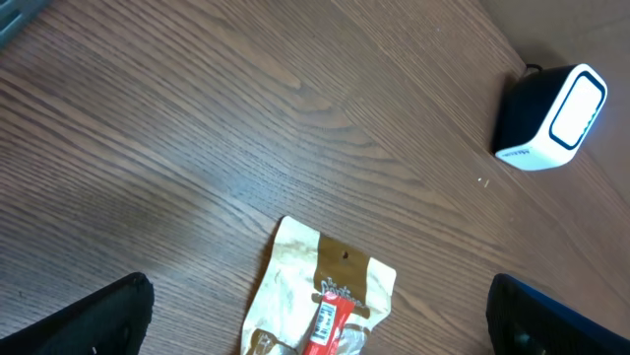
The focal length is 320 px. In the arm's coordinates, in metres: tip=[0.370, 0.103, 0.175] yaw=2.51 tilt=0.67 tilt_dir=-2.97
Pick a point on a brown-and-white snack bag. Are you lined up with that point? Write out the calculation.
Brown-and-white snack bag: pixel (318, 265)
Spot straight below the gripper: (204, 219)
Error right in the image ≈ 0.098 m
Error up in the image ≈ -0.046 m
Image right, in the arm's axes = (cos(yaw), sin(yaw)) = (cos(2.51), sin(2.51)) = (-0.807, 0.590)
Image up, in the arm's axes = (-sin(yaw), cos(yaw)) = (-0.590, -0.807)
Move = error right × image right + error up × image up = 0.098 × (-0.807, 0.590) + (-0.046) × (-0.590, -0.807) = (-0.052, 0.095) m
Goal = tip + move = (0.370, 0.103) + (-0.052, 0.095) = (0.318, 0.198) m
Length of the move = √((-0.052)² + 0.095²) = 0.108 m
Lined up (within 0.02 m)? 0.108 ≥ 0.02, so no
